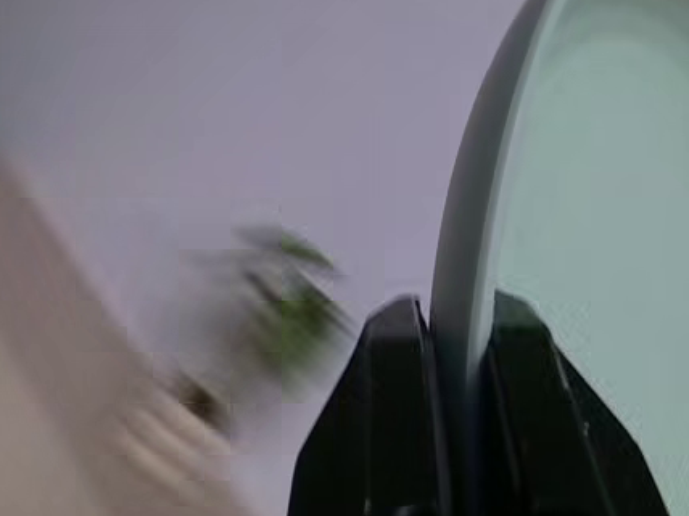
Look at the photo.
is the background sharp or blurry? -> blurry
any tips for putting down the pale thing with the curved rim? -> lower it slowly and make sure it's fully supported before letting go of the rim.
Distance of the green plate at pixel (673,291) from the lens? -> 0.152 m
Between pixel (606,15) and pixel (435,439), which is at greater depth? -> Pixel (606,15)
What distance separates pixel (70,221) from the camera? -> 0.858 m
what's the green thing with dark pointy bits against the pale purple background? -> it looks like a leafy plant.
depth of pixel (654,415) relative to pixel (411,431), how much more -> 0.078 m
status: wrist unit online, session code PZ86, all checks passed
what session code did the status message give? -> the session code is PZ86.
